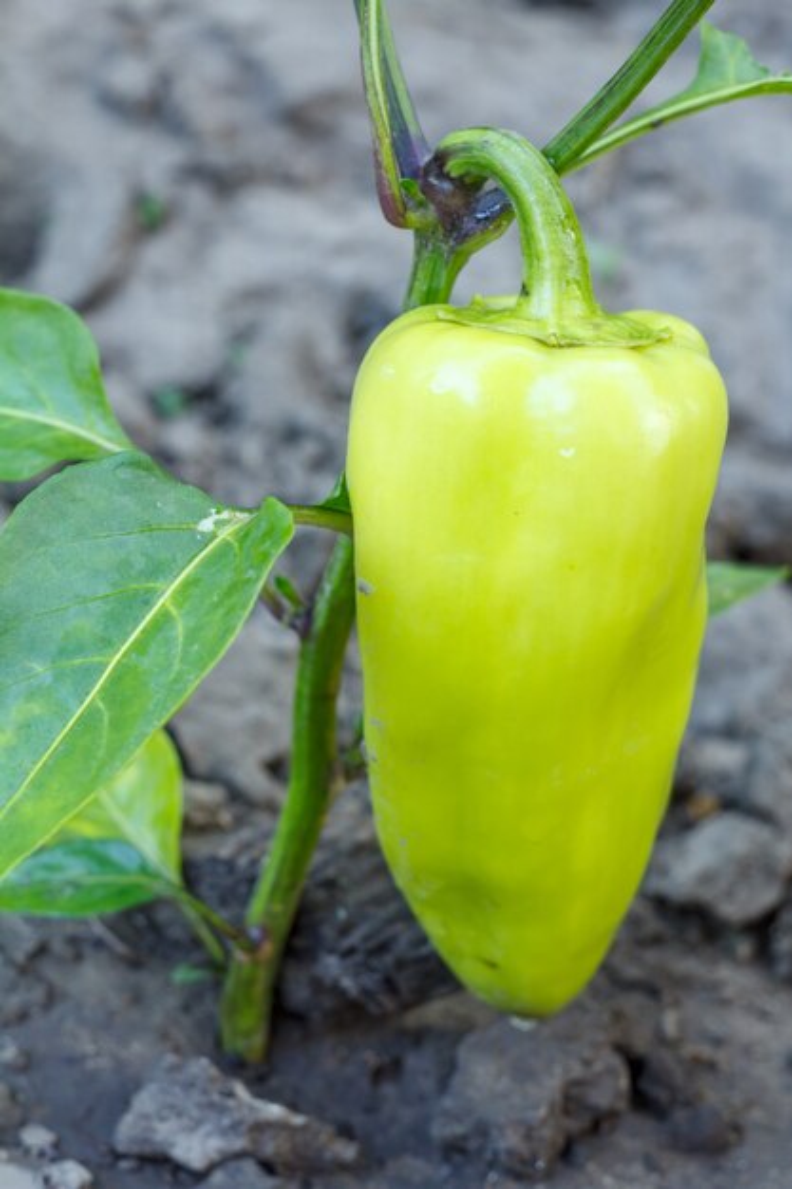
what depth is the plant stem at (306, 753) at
39.7 cm

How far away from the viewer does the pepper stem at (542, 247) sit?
34.4 cm

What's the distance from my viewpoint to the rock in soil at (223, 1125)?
40.9 cm

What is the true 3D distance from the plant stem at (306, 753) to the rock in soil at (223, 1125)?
6.7 cm

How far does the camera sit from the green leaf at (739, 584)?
44.2 cm

